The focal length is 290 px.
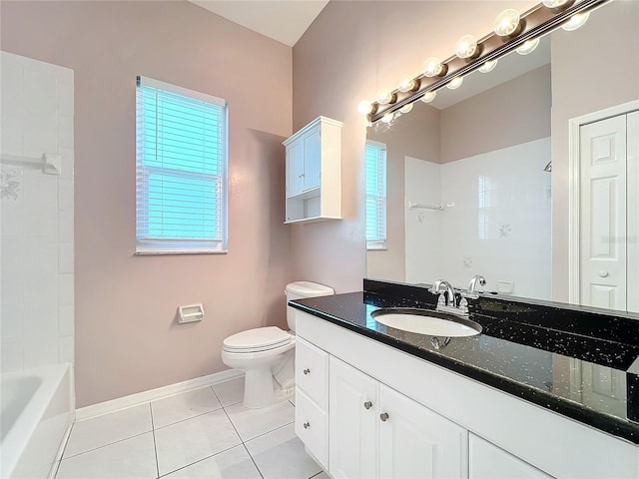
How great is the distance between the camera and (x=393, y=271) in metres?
1.70

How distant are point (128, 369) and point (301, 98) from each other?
2.47 m

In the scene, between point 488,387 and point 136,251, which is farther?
point 136,251

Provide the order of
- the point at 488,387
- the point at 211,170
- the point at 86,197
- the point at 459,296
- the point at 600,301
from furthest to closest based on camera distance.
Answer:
the point at 211,170 > the point at 86,197 > the point at 459,296 > the point at 600,301 > the point at 488,387

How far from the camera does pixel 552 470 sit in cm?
58

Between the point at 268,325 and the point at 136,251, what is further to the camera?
the point at 268,325

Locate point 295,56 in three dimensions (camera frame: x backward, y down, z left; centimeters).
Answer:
(-267, -167, 22)

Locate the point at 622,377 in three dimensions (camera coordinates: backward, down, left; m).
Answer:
(-0.64, 0.30, -0.67)

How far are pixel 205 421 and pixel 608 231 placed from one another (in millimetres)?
2165

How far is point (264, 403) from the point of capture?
1972 millimetres

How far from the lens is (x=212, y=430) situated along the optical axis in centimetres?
171

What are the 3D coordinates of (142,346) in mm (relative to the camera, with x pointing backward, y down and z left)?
(-2021, 742, 1225)

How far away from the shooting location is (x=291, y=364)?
216 centimetres

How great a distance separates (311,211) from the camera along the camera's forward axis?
2.41 meters

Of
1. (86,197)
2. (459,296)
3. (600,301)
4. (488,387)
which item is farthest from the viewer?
(86,197)

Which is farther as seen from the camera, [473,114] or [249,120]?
[249,120]

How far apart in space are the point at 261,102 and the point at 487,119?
189 centimetres

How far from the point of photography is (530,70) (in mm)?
1108

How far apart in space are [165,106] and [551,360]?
8.43 ft

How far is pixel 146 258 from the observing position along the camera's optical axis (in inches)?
80.0

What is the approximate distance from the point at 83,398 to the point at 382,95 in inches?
103

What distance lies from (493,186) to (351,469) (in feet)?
4.13

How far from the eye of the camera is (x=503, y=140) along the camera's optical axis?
1193mm
